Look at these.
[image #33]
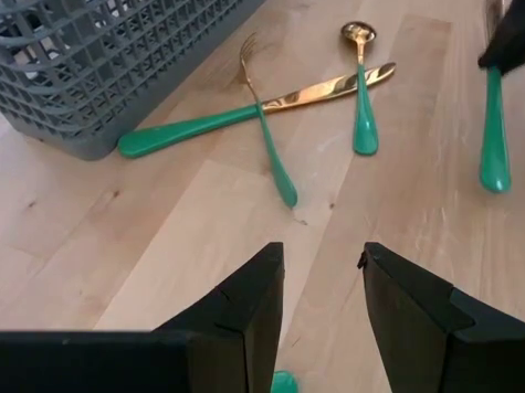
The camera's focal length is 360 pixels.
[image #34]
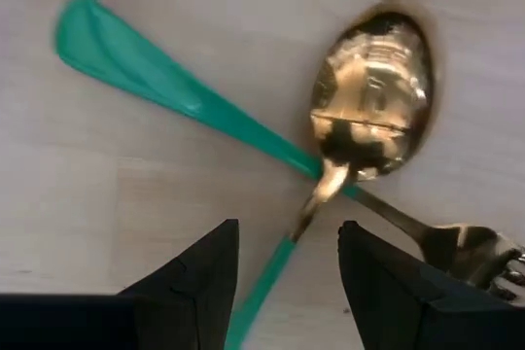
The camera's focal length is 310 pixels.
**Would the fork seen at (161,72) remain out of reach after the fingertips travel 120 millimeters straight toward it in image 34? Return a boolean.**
false

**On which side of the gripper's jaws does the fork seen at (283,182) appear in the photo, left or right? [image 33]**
left

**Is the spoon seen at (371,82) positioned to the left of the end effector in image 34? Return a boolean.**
false

